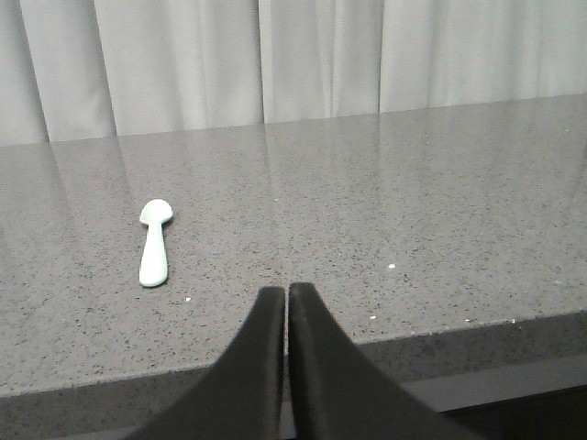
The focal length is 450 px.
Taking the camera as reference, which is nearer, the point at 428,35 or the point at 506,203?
the point at 506,203

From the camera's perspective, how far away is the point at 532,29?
35.21 inches

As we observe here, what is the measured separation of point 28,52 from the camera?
2.571 feet

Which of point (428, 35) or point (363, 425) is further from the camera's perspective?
point (428, 35)

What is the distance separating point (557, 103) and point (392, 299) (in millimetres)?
751

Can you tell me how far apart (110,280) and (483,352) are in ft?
0.93

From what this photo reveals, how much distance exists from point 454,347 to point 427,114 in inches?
25.04

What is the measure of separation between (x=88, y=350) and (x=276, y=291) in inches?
8.95

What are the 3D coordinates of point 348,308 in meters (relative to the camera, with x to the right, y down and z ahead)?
(0.046, 0.074, 0.319)

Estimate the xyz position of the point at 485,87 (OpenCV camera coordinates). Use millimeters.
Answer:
(404, -229, 919)

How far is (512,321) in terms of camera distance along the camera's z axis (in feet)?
0.97

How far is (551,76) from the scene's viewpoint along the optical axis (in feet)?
3.07

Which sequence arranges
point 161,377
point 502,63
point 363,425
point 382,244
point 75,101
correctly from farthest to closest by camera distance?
point 502,63, point 75,101, point 382,244, point 161,377, point 363,425

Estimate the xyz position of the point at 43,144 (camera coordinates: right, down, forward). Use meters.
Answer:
(-0.424, -0.103, 0.818)

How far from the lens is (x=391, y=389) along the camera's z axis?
0.07m

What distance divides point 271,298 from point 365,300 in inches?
9.02

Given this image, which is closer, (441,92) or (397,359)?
(397,359)

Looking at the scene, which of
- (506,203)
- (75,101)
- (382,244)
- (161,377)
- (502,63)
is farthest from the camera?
(502,63)

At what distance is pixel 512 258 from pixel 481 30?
664 millimetres

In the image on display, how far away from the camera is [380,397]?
71 mm

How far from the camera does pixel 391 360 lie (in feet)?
0.96

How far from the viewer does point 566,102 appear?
87.7 cm

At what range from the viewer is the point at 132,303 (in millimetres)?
340
